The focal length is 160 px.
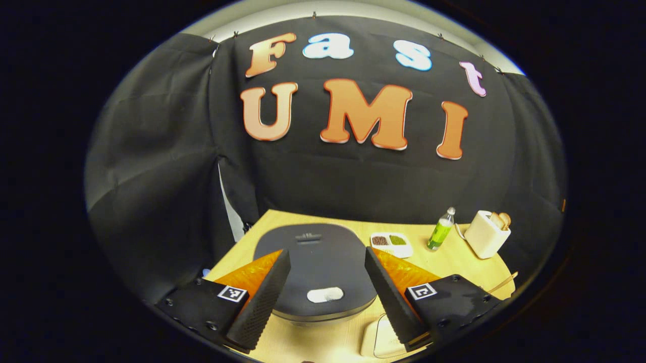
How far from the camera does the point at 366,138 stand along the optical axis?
62.9cm

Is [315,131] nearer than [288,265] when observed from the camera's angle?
No

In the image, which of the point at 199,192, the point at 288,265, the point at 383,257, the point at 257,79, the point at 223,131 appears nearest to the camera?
the point at 383,257

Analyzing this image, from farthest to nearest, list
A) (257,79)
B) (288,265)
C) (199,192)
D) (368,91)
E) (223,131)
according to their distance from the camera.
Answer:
(223,131)
(199,192)
(257,79)
(368,91)
(288,265)

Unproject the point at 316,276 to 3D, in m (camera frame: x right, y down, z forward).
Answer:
(-0.012, 0.163, 0.211)

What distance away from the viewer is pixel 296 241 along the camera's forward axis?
30.4 cm

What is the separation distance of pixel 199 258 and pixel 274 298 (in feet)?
3.333

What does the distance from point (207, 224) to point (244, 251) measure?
50.7cm

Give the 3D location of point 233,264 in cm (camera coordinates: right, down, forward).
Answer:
(-30.4, 30.8, 41.2)

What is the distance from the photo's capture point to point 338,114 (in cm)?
60.8

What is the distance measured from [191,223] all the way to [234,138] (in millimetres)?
607

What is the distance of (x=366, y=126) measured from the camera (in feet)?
1.992

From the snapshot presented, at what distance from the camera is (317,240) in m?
0.311

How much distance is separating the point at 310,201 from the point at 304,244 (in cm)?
52.2

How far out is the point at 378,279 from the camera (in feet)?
0.332

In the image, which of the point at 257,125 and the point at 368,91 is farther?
the point at 257,125

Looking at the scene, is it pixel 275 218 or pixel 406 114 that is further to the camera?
pixel 275 218

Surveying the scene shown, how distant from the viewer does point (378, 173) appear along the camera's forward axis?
67.9cm

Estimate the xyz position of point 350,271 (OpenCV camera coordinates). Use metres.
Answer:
(0.042, 0.161, 0.222)

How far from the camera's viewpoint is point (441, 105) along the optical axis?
491 mm

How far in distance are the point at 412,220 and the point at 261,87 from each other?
1081 mm

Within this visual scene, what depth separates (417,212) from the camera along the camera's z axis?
710 millimetres

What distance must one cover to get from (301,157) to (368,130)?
32.9 cm
